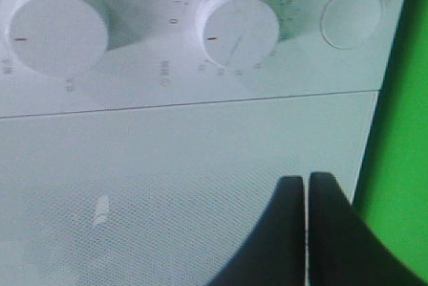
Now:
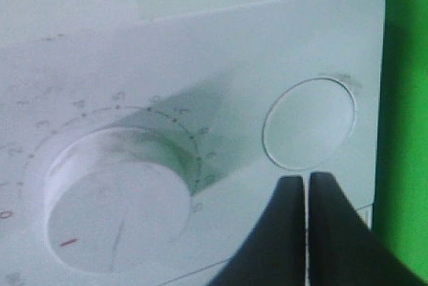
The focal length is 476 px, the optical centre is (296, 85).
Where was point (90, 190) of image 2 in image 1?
[230, 11]
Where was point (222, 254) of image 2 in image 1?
[279, 92]
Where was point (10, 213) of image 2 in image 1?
[176, 21]
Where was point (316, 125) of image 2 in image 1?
[357, 19]
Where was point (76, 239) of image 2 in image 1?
[216, 38]
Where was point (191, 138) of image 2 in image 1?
[281, 4]
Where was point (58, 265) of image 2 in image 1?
[189, 64]
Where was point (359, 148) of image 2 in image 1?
[380, 44]
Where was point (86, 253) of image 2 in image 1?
[217, 50]
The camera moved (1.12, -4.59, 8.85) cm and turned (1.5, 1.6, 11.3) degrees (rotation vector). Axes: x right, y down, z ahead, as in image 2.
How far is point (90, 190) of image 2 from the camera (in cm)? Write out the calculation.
Same point in image 1: (230, 11)
Lens distortion: small
Without the rotation = (230, 11) rotated by (-1.5, -1.6, -11.3) degrees = (205, 39)
Parallax in y = 39 − 190 = -151 px
Pixels from centre = 39 − 85 = -46 px
Depth = (focal length × move down − pixels from centre × move ahead) / parallax = (476 × (-4.59) − (-46) × 8.85) / (-151) = (-2184.84 − (-407.1)) / (-151) = -1777.74 / (-151) = 11.8 cm
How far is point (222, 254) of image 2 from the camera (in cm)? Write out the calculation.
Same point in image 1: (279, 92)
Lens distortion: small
Without the rotation = (279, 92) rotated by (-1.5, -1.6, -11.3) degrees = (269, 109)
Parallax in y = 109 − 254 = -145 px
Pixels from centre = 109 − 85 = 24 px
Depth = (focal length × move down − pixels from centre × move ahead) / parallax = (476 × (-4.59) − 24 × 8.85) / (-145) = (-2184.84 − 212.4) / (-145) = -2397.24 / (-145) = 16.5 cm
